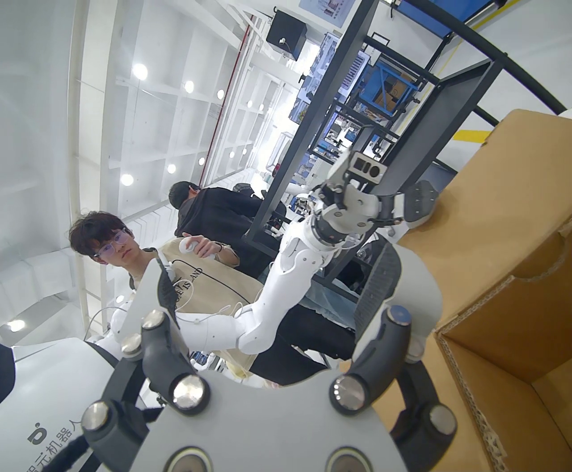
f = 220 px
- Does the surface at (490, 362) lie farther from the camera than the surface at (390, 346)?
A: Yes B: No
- A: Yes
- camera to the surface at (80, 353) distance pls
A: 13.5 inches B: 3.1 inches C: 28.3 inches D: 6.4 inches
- A: 13.5 inches
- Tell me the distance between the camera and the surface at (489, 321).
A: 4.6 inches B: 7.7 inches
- B: 7.7 inches
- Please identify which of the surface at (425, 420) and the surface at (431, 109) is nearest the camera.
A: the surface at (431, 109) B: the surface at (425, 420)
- B: the surface at (425, 420)
